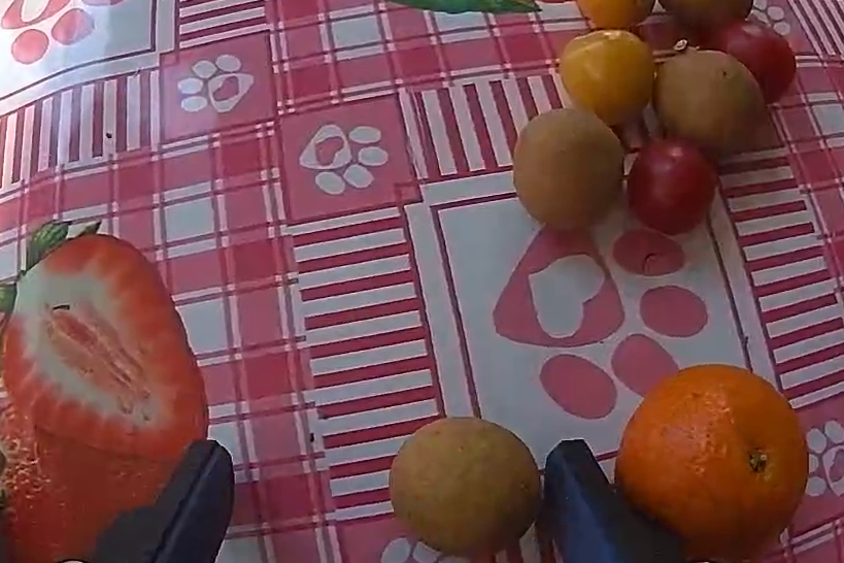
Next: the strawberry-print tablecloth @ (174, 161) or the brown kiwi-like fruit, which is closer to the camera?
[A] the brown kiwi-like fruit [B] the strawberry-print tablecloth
[A] the brown kiwi-like fruit
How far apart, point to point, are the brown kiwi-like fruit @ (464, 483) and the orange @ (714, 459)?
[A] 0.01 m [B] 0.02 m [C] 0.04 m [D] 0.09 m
[C] 0.04 m
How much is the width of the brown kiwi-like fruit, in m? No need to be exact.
0.03 m
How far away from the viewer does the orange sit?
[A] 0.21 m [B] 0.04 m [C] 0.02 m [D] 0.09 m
[D] 0.09 m
